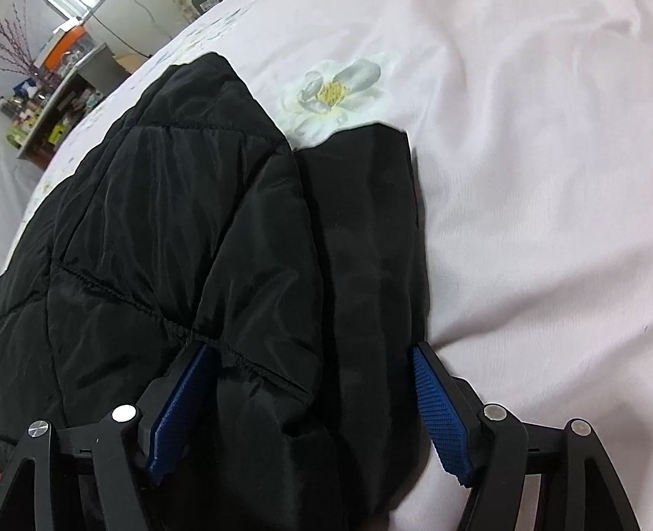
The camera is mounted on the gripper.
The estimated depth of the spot at pixel (145,15) from the camera is 47 inches.
Of the spot at pixel (369,193) and the spot at pixel (428,375), the one farther from the camera is the spot at pixel (369,193).
The spot at pixel (137,301) has a depth from the camera of 4 inches.
The spot at pixel (428,166) has a depth from the camera of 6 inches.
Out of the spot at pixel (195,164) and the spot at pixel (555,379), the one further from the camera is the spot at pixel (195,164).
Going straight from the spot at pixel (428,166) to the spot at pixel (145,15) covers 79 inches.
